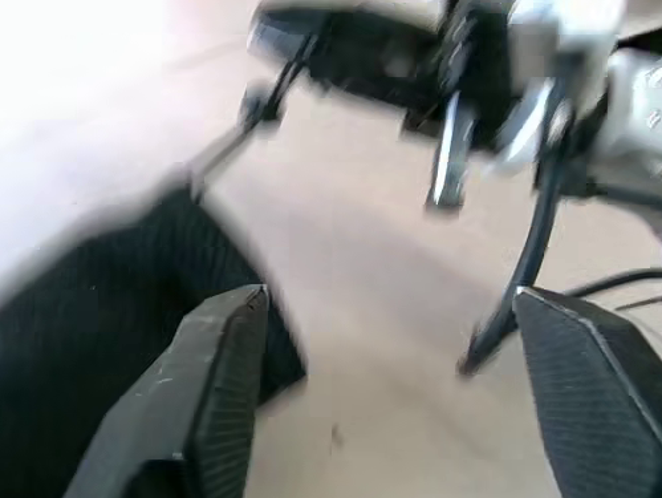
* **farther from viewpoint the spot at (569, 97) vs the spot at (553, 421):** The spot at (569, 97)
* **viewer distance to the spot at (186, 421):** 2.4 in
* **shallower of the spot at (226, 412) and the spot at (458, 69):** The spot at (226, 412)
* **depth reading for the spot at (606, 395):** 2.7 in
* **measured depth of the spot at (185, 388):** 2.6 in
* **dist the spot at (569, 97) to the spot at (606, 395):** 5.7 in
